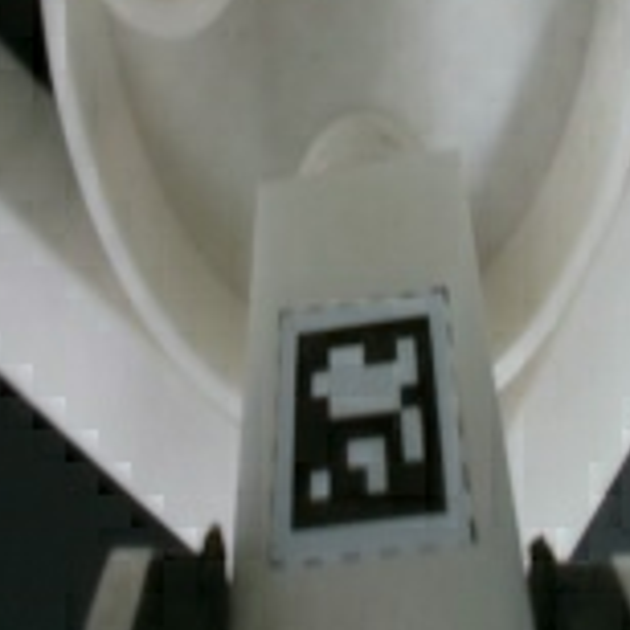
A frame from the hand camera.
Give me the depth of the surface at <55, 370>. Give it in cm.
13.2
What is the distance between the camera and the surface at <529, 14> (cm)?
12.3
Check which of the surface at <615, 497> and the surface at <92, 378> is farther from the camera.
surface at <615, 497>
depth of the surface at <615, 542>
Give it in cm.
16.3
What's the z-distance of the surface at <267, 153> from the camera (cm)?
13.7
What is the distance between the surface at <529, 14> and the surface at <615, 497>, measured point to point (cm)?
7.6
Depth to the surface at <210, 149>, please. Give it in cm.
13.7
